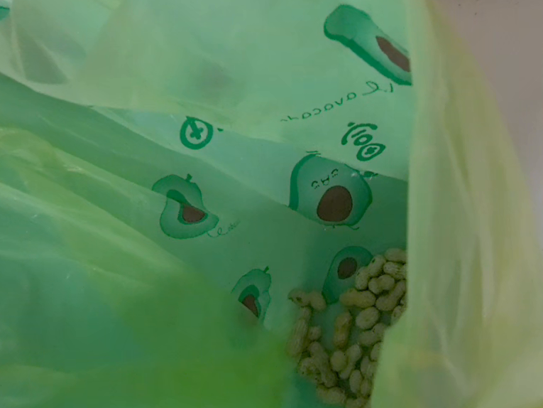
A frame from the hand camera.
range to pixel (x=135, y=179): 10.5 inches
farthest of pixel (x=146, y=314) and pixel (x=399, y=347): pixel (x=146, y=314)
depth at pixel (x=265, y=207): 11.9 inches
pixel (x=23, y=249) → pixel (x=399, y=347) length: 8.1 inches
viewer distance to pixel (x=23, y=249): 9.5 inches
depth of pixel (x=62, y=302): 9.8 inches
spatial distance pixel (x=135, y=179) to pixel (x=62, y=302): 2.6 inches
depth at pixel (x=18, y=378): 9.4 inches
